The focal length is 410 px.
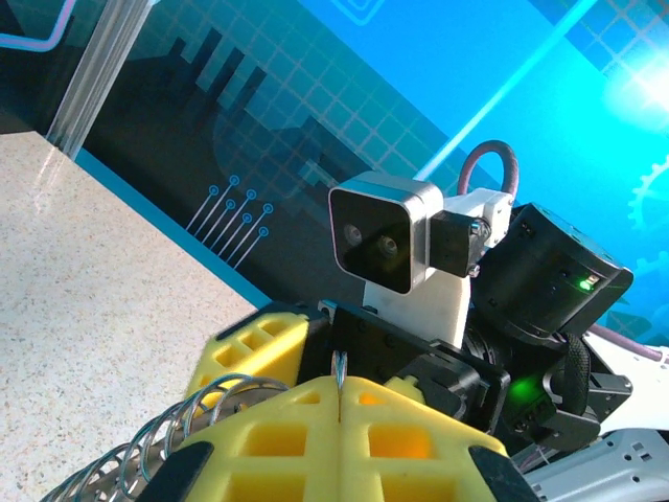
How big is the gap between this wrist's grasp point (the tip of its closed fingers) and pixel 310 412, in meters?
0.021

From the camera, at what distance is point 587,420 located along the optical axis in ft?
0.777

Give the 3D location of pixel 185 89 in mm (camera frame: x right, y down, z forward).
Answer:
(-238, -257, 646)

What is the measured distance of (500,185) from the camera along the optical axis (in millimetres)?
613

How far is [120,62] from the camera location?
637 mm

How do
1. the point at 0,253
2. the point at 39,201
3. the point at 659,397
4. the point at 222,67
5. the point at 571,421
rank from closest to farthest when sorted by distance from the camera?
1. the point at 571,421
2. the point at 659,397
3. the point at 0,253
4. the point at 39,201
5. the point at 222,67

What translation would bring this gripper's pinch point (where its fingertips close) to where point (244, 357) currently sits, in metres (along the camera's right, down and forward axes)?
(-0.036, 0.007, 0.064)

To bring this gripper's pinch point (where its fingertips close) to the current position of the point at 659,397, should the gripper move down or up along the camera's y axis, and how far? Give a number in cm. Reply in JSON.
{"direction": "down", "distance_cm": 6.9}

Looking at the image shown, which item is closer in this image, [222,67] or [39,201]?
[39,201]

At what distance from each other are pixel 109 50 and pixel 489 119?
58.4 centimetres

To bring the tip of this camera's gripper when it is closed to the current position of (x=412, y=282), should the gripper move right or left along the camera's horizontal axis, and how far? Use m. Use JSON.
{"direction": "right", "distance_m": 0.031}

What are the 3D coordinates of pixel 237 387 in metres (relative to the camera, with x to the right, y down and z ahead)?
(-0.034, 0.048, 0.141)

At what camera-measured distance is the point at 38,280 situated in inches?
18.18

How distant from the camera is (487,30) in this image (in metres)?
0.545

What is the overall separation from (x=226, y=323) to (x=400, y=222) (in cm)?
51.2

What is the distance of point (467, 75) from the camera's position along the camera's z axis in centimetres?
56.9

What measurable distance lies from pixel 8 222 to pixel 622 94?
2.657ft

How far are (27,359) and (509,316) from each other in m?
0.439

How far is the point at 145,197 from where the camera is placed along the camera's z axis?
728 mm

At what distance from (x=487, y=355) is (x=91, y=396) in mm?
391

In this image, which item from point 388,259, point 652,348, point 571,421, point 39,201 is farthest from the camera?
point 39,201

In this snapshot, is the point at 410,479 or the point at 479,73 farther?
the point at 479,73

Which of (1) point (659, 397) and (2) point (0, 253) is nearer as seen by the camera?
(1) point (659, 397)

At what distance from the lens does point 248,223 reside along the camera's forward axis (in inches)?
27.99

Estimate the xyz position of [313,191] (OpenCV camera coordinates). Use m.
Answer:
(-0.035, -0.096, 0.670)

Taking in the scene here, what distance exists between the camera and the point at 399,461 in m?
0.059

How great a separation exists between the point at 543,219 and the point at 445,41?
1.477 feet
